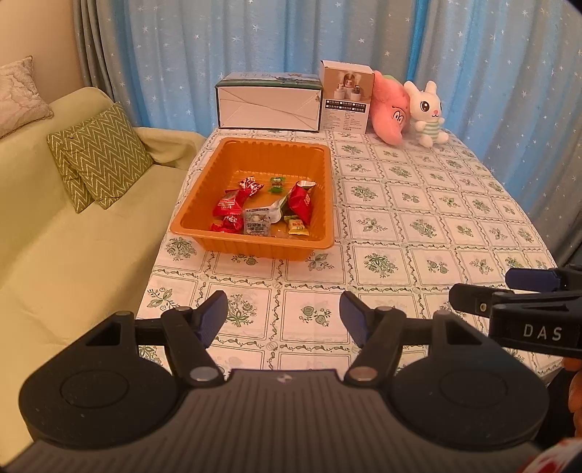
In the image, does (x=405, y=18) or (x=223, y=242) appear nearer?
(x=223, y=242)

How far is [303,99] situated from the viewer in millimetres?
632

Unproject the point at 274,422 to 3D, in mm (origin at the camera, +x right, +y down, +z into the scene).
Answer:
(-2, 39, 45)

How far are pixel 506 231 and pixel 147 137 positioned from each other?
138.1cm

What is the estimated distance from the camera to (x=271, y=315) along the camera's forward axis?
326mm

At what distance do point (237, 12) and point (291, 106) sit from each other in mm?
531

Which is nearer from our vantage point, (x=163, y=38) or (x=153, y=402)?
(x=153, y=402)

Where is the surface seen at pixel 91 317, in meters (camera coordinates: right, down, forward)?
(-0.564, 0.253, 0.616)

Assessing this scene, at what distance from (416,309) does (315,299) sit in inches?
5.63

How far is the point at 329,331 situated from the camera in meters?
0.313

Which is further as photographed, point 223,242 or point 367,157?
point 367,157

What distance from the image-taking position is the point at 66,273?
0.701 meters

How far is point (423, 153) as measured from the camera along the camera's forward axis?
649mm

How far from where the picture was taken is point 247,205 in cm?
46.9

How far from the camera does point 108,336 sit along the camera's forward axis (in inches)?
2.91

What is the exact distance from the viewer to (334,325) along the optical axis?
1.047 ft

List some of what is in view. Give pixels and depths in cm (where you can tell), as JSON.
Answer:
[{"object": "sofa", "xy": [73, 254], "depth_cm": 75.9}, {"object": "orange tray", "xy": [254, 250]}]

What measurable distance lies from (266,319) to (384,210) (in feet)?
0.973
